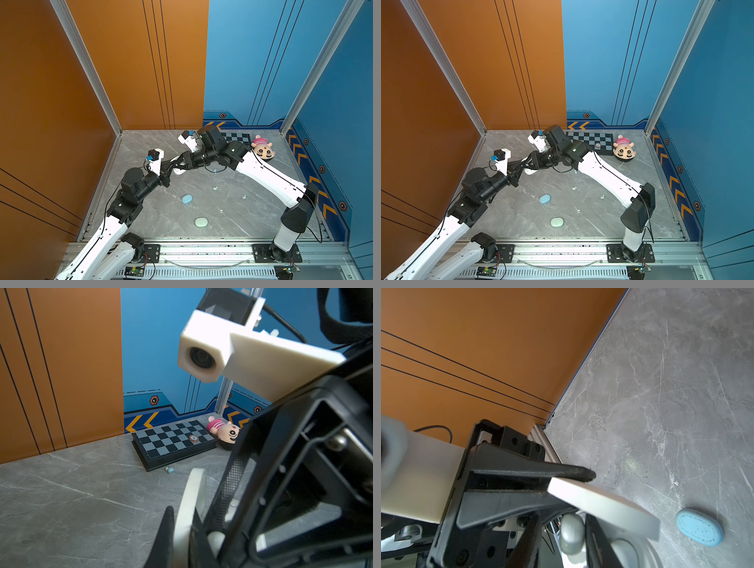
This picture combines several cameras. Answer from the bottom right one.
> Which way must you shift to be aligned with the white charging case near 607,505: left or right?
right
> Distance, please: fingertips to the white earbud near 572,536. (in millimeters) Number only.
9
